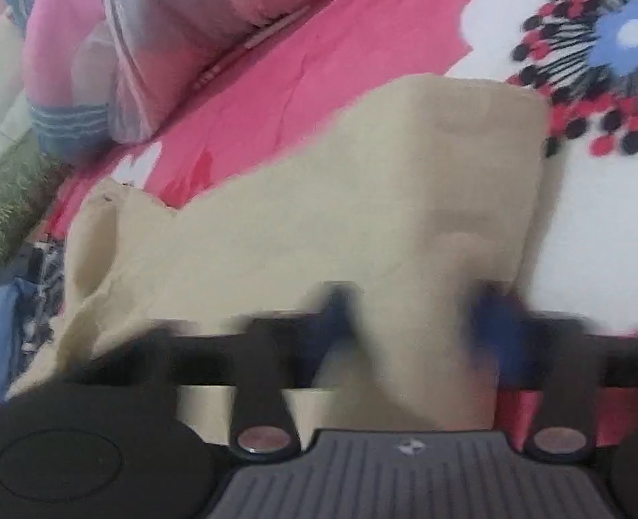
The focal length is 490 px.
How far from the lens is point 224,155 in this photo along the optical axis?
1.385 feet

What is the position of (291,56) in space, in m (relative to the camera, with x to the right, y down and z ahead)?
(-0.027, -0.170, 0.402)

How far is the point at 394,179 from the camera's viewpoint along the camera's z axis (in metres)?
0.155

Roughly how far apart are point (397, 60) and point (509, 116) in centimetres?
14.8

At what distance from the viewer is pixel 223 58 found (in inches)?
20.66

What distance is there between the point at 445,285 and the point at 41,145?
2.736ft

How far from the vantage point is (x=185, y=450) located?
61 millimetres

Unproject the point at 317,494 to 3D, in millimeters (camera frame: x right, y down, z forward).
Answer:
(-1, 28, 55)

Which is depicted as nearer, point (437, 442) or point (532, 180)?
point (437, 442)

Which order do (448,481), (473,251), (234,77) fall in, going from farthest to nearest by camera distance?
1. (234,77)
2. (473,251)
3. (448,481)

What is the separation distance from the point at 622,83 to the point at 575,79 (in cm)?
2.3

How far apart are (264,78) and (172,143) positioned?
0.178 meters

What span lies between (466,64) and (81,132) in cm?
62.7

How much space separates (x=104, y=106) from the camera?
0.621 meters

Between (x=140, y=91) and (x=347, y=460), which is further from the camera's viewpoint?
(x=140, y=91)

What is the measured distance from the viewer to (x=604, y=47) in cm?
17.5

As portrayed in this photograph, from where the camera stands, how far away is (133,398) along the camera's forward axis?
7.1 centimetres

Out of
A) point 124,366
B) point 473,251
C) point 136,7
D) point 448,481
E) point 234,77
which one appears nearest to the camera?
point 448,481

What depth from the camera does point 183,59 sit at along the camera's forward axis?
0.499 m

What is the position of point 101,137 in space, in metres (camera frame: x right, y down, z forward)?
(-0.340, -0.171, 0.705)

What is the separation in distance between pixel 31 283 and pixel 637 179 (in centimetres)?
78.2

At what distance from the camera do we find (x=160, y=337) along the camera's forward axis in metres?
0.094
